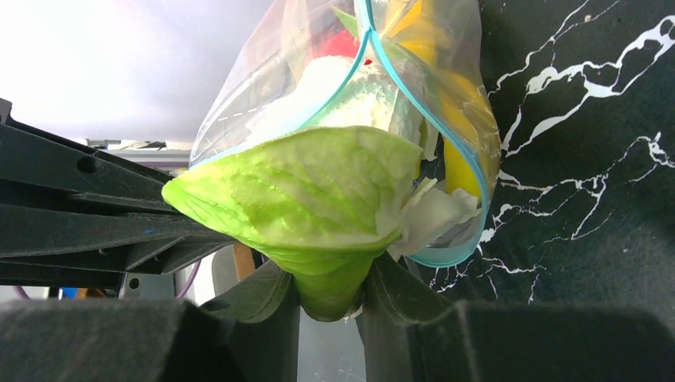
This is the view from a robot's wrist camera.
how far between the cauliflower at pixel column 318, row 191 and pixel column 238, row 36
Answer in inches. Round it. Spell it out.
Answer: twenty-two inches
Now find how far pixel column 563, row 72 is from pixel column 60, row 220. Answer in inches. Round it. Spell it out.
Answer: eleven inches
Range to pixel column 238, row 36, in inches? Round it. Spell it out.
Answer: twenty-two inches
